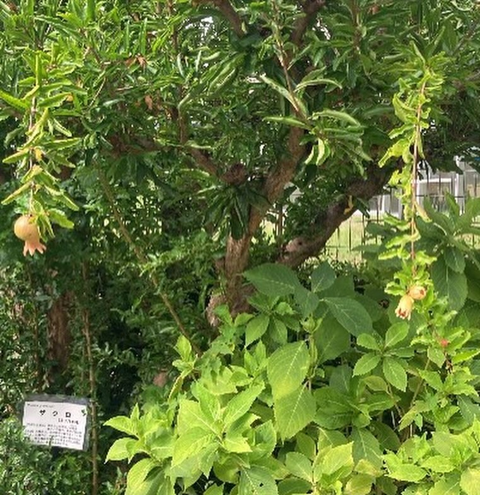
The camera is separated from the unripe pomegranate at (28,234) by 1.8 meters.
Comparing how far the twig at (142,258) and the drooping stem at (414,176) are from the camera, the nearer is the drooping stem.
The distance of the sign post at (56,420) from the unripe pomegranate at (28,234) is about 1.0 meters.
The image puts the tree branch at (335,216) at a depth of 2.8 meters.
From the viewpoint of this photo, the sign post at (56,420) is 2.7 meters away.
